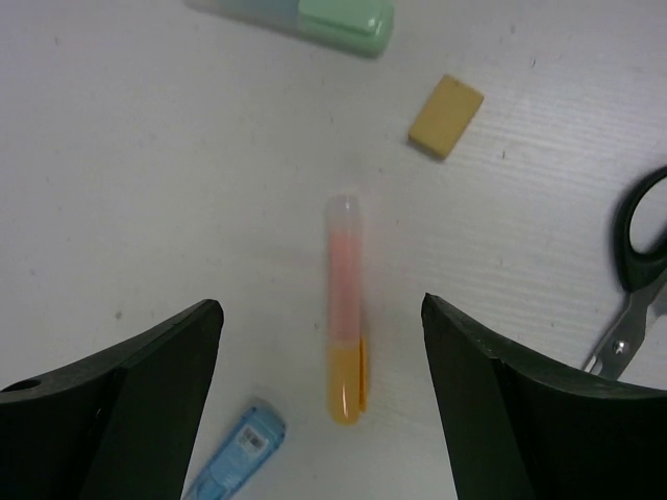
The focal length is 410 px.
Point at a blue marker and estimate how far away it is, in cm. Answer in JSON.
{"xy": [257, 434], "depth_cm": 22.7}
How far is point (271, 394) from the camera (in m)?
0.237
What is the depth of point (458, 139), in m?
0.194
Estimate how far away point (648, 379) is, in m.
0.193
